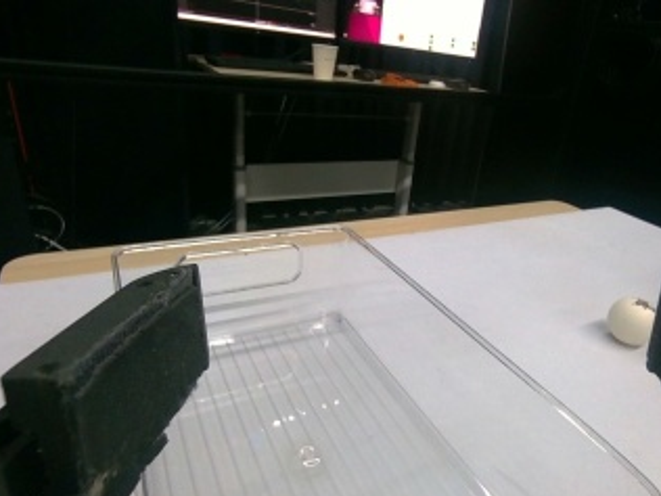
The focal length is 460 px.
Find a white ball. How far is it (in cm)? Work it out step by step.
Location: (632, 312)
Endpoints: (624, 341), (637, 299)
Size in the image = √((637 − 624)² + (341 − 299)²) = 44 px
Actual size ≈ 3.6 cm
Depth = focal length × actual size / size in the image = 460 × 3.6 / 44 = 37.6 cm
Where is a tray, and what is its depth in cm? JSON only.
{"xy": [358, 402], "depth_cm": 29.0}
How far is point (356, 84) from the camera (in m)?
1.22
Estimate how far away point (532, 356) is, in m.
0.36
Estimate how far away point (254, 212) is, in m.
2.09
